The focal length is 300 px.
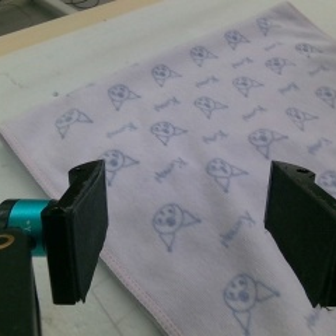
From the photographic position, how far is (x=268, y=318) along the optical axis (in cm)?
17.1

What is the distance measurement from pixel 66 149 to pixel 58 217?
0.594 feet

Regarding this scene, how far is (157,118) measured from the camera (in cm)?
26.9

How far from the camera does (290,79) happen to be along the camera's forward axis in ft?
1.048

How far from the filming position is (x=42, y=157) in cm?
23.3

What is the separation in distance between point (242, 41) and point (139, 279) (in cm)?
29.6

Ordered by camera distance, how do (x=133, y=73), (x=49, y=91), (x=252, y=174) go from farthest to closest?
(x=133, y=73) → (x=49, y=91) → (x=252, y=174)

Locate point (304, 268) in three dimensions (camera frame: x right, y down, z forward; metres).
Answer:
(0.037, 0.027, 0.084)

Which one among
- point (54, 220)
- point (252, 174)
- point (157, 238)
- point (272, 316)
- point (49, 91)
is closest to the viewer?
point (54, 220)

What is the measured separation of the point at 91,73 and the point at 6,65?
90 millimetres

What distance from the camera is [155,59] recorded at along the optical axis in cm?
32.3

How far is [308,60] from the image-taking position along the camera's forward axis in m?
0.342

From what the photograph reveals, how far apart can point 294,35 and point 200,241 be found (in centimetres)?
29.2

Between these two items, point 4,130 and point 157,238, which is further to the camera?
point 4,130

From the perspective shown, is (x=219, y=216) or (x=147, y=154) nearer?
(x=219, y=216)

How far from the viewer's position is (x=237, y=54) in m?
0.343

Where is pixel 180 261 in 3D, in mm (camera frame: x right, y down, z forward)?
(7, 58, 188)

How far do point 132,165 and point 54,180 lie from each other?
59 mm

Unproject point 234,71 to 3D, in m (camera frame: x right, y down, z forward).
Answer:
(0.070, -0.101, 0.321)

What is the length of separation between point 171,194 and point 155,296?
72 mm

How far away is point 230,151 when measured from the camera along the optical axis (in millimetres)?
249

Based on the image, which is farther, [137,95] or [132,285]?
[137,95]

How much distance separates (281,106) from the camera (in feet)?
0.950
